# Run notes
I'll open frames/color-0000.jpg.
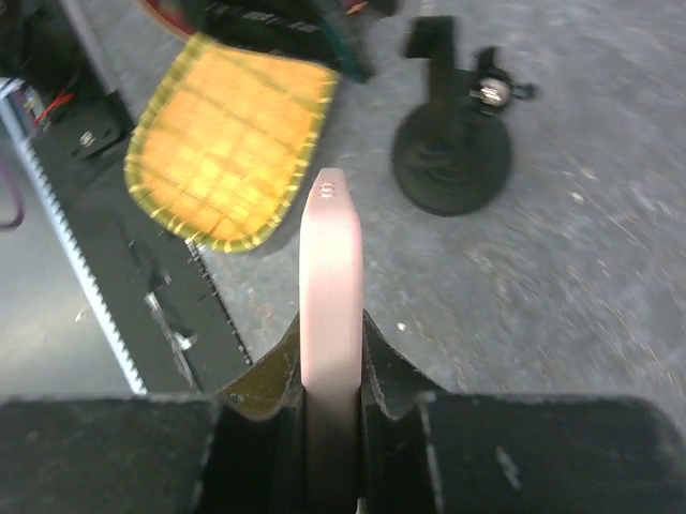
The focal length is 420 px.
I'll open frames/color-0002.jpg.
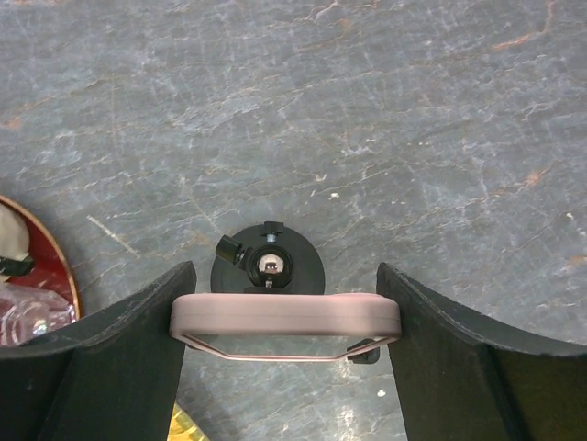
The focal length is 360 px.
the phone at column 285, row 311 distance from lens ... 10.8 centimeters
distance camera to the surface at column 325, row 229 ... 37.8 centimeters
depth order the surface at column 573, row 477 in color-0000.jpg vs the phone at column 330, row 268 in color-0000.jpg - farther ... The phone at column 330, row 268 in color-0000.jpg
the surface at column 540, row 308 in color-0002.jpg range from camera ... 37.7 centimeters
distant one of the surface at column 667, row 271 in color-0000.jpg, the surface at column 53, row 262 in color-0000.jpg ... The surface at column 53, row 262 in color-0000.jpg
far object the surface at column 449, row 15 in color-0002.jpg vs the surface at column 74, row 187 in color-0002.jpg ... The surface at column 449, row 15 in color-0002.jpg
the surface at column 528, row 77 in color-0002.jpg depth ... 43.0 centimeters
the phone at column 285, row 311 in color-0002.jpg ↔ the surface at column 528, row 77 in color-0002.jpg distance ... 47.7 centimeters
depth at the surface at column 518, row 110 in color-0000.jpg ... 39.3 centimeters
